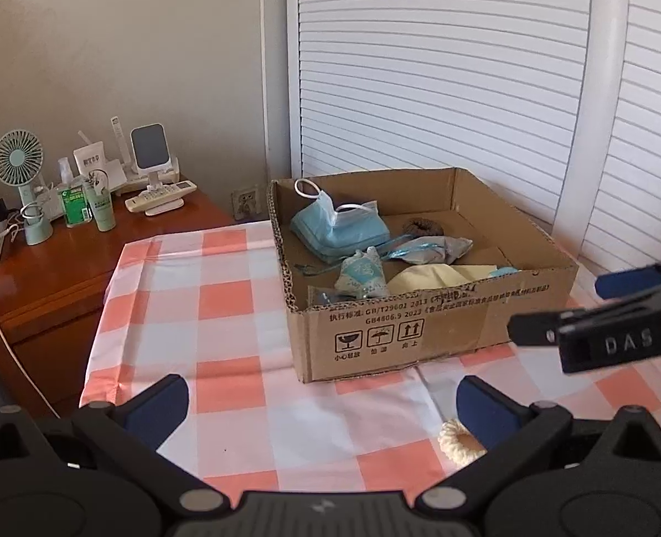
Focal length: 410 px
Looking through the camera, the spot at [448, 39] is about 58.9 centimetres away.
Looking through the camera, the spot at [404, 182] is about 51.0 centimetres away.
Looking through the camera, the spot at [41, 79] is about 65.0 centimetres away.
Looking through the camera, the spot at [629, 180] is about 40.7 centimetres away.
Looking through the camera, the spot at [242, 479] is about 24.8 centimetres away.
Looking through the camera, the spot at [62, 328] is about 52.2 centimetres away.
